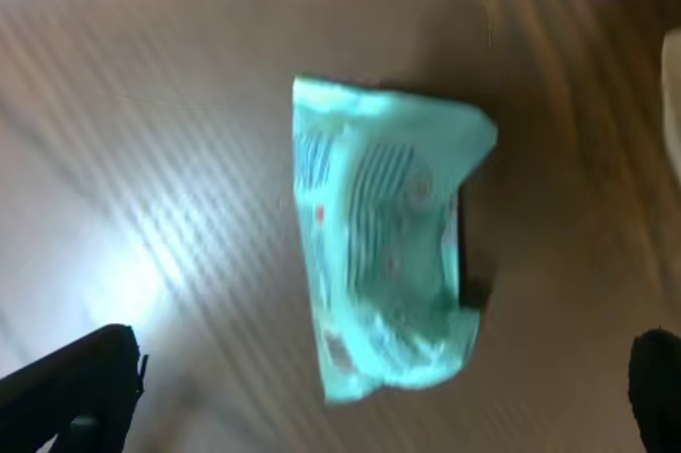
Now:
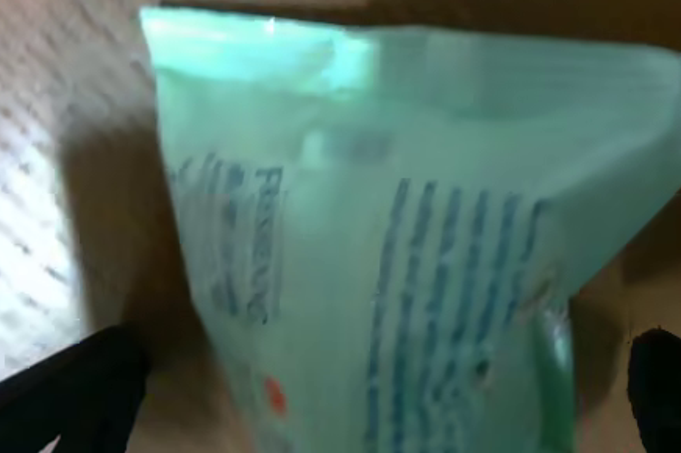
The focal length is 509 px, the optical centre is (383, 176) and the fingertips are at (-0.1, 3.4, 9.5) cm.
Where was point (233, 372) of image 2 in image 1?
[305, 213]
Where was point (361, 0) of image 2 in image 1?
[378, 83]
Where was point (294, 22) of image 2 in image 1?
[348, 88]
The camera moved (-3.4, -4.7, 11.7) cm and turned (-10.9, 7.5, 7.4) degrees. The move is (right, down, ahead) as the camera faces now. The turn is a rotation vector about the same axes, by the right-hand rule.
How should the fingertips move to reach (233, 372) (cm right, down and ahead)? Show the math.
Same point in image 1: (305, 213)
Lens distortion: small
With the camera's turn undone = (305, 213) rotated by (10.9, -7.5, -7.4) degrees = (234, 130)
Disparity in y = 130 - 372 = -242 px
Pixels from centre = 130 - 176 = -46 px
Depth = (focal length * move down - pixels from centre * move ahead) / disparity = (509 * (-4.7) - (-46) * 11.7) / (-242) = (-2392.3 - (-538.2)) / (-242) = -1854.1 / (-242) = 7.7 cm
Right of the camera = (x - centre x) * depth / focal length = (233 - 383) * 7.7 / 509 = -2.3 cm
Down from the camera = (y - centre y) * depth / focal length = (372 - 176) * 7.7 / 509 = 3.0 cm
From the fingertips = (right, down, depth) - fingertips = (-2.3, 3.0, 7.7) - (-0.1, 3.4, 9.5) = (-2.2, -0.4, -1.8) cm
Between the fingers? maybe
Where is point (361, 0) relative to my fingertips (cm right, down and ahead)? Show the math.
Same point in image 1: (378, 83)
Lens distortion: small
With the camera's turn undone = (378, 83) rotated by (10.9, -7.5, -7.4) degrees = (289, -18)
Disparity in x = 289 - 361 = -72 px
Pixels from centre = 289 - 383 = -94 px
Depth = (focal length * move right - pixels from centre * move ahead) / disparity = (509 * (-3.4) - (-94) * 11.7) / (-72) = (-1730.6 - (-1099.8)) / (-72) = -630.8 / (-72) = 8.8 cm
Right of the camera = (x - centre x) * depth / focal length = (361 - 383) * 8.8 / 509 = -0.4 cm
Down from the camera = (y - centre y) * depth / focal length = (0 - 176) * 8.8 / 509 = -3.0 cm
From the fingertips = (right, down, depth) - fingertips = (-0.4, -3.0, 8.8) - (-0.1, 3.4, 9.5) = (-0.3, -6.4, -0.7) cm
Between the fingers? no
